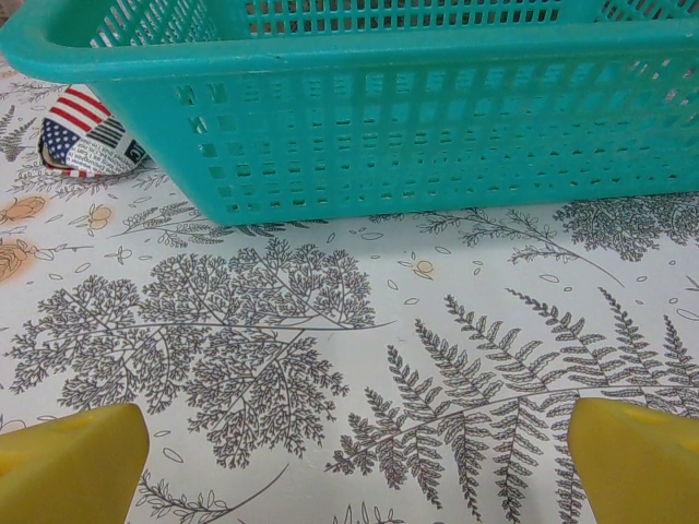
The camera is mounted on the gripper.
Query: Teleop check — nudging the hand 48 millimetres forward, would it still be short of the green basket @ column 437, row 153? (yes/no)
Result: Yes
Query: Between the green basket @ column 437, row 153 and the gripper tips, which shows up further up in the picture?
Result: The green basket @ column 437, row 153
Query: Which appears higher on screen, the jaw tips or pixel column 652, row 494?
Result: The jaw tips
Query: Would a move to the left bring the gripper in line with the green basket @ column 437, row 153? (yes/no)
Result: No
